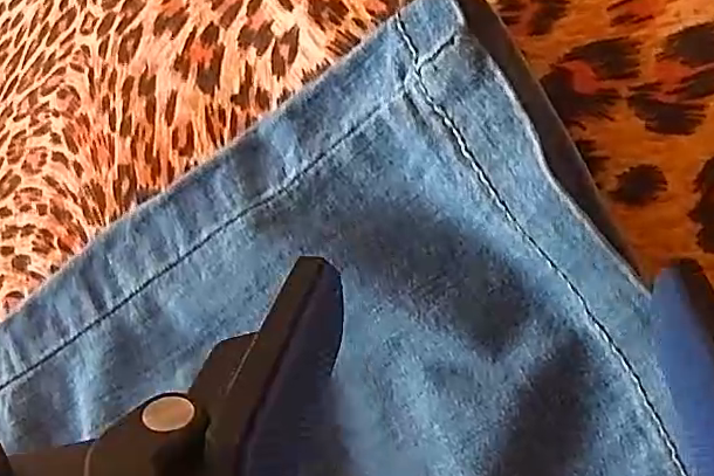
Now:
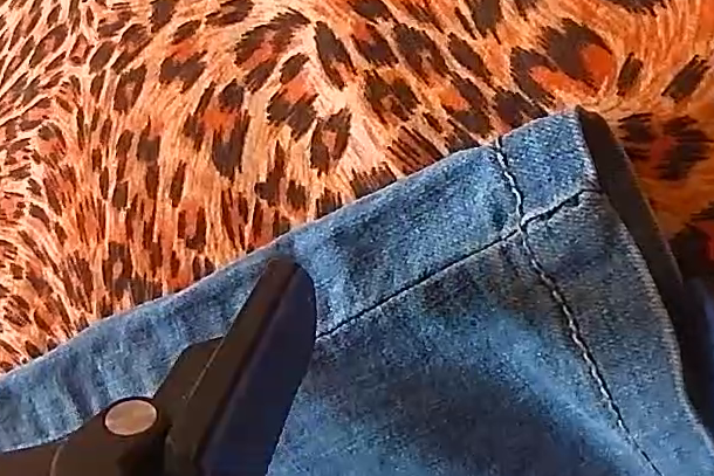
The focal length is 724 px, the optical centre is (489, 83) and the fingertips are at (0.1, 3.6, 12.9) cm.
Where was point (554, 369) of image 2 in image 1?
[454, 184]
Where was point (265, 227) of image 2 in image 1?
[239, 126]
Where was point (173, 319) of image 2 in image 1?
[167, 205]
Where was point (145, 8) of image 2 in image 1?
out of view
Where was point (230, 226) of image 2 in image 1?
[212, 131]
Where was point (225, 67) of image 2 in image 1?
[204, 13]
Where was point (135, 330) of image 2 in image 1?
[137, 222]
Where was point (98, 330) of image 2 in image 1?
[108, 232]
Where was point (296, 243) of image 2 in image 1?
[260, 129]
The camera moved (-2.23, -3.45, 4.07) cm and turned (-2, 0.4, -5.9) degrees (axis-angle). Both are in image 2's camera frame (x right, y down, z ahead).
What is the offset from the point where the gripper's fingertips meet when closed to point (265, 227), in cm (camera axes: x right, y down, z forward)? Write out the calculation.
In image 1: (239, 126)
Lens distortion: small
Corrected for the turn = (239, 126) rotated by (2, -0.4, 5.9) degrees = (232, 75)
Disparity in y = 75 - 227 = -152 px
Pixels from centre = 75 - 83 = -8 px
Depth = (focal length · move down - pixels from centre · move ahead) / disparity = (724 · (-3.45) - (-8) · 4.07) / (-152) = (-2497.8 - (-32.56)) / (-152) = -2465.24 / (-152) = 16.2 cm
Right of the camera ≈ -5.3 cm
Down from the camera ≈ 3.4 cm
From the fingertips = (right, down, depth) - fingertips = (-5.3, 3.4, 16.2) - (0.1, 3.6, 12.9) = (-5.4, -0.2, 3.3) cm
If I closed now, would that point be between the fingertips? no
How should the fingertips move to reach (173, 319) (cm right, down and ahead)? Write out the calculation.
In image 1: (167, 205)
Lens distortion: too large to triangulate
Estimated depth ≈ 13.9 cm
Right of the camera ≈ -6.8 cm
Down from the camera ≈ 5.1 cm
From the fingertips = (right, down, depth) - fingertips = (-6.8, 5.1, 13.9) - (0.1, 3.6, 12.9) = (-6.9, 1.5, 1.0) cm
If I closed now, would that point be between the fingertips? no
